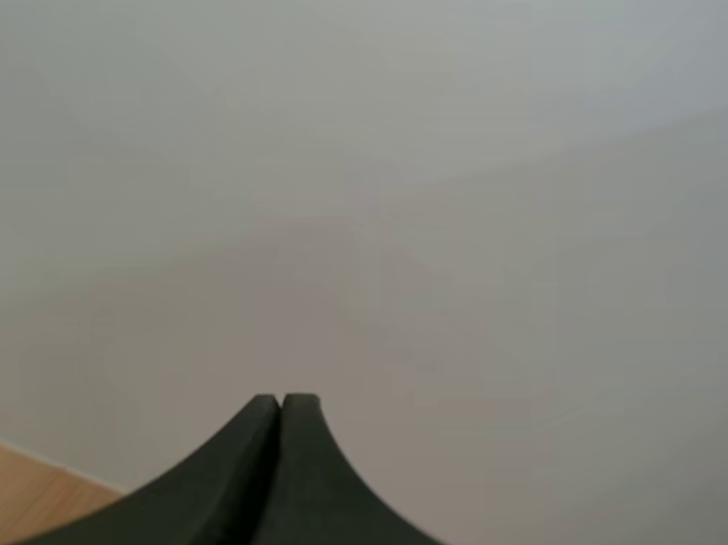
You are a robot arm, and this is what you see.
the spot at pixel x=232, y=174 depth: 373 mm.
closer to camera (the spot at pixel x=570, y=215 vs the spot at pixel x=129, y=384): The spot at pixel x=570, y=215.
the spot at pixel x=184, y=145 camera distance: 369 mm.
